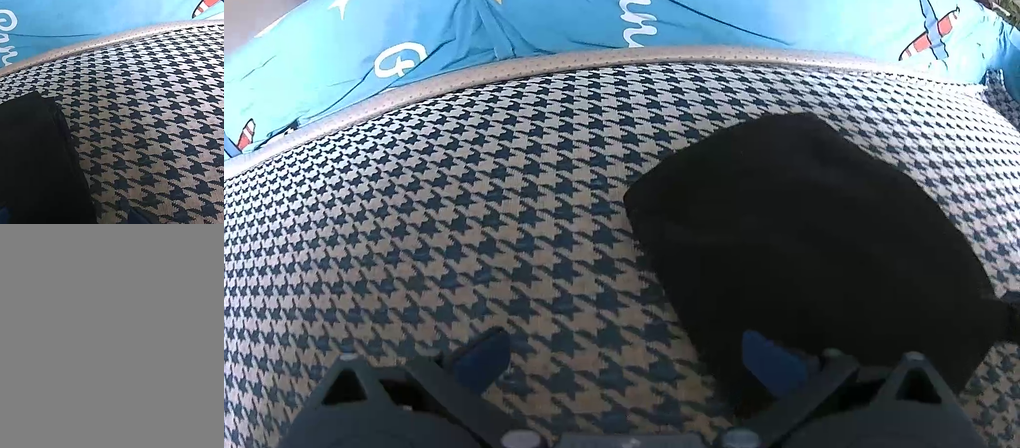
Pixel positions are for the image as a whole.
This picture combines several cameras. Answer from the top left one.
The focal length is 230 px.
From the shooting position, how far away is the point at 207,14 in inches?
17.19

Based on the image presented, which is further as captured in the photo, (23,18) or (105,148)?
(23,18)

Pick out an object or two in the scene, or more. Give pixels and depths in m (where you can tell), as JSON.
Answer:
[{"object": "black folded garment", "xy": [18, 173]}, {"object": "grey piping", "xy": [96, 42], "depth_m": 0.434}]

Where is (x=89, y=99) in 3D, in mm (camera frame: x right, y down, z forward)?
(-30, -18, 311)

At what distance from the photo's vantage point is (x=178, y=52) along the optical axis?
361mm

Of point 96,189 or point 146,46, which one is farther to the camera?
point 146,46

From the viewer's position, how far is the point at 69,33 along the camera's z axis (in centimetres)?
44.1

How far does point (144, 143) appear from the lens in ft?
0.79

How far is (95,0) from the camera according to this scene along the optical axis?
0.42 m

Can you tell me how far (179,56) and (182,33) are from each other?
99mm

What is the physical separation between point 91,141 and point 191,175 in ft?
0.38

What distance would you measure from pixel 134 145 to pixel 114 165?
0.104ft

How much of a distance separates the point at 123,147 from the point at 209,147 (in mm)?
90

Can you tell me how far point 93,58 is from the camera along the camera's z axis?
39.6cm

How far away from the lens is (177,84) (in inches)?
11.88

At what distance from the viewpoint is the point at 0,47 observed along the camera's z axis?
1.439 feet

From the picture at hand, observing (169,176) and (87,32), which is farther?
(87,32)

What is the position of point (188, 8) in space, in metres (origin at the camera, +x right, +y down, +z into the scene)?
(0.166, -0.220, 0.434)
